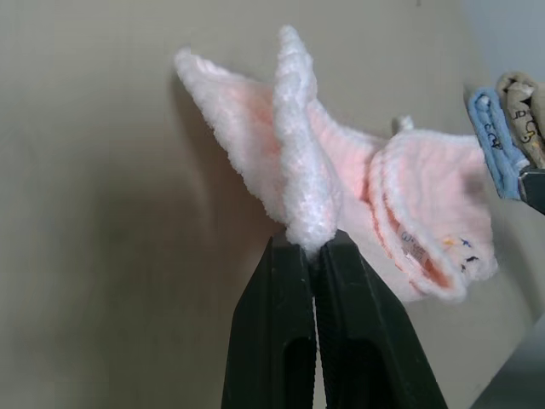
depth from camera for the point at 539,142 Approx. 43.5 cm.
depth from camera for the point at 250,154 Approx. 12.2 cm.
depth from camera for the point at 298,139 Approx. 8.7 cm.
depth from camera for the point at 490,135 Approx. 47.4 cm.
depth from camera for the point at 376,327 Approx. 6.1 cm.
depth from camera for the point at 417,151 Approx. 22.0 cm.
